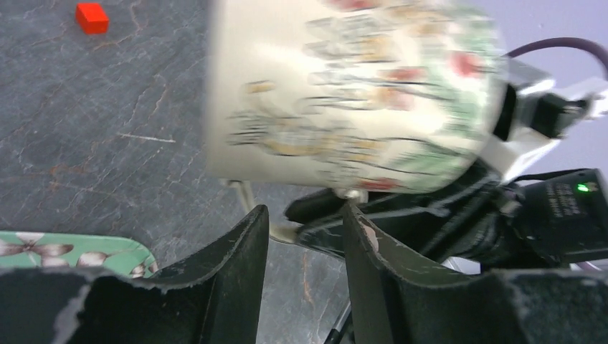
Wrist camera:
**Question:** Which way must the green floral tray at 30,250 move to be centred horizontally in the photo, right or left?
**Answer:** Right

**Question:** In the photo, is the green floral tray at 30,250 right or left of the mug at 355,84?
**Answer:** Left

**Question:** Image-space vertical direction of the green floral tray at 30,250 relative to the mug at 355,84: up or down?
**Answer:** Down

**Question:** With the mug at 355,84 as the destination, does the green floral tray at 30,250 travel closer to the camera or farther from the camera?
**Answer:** Closer

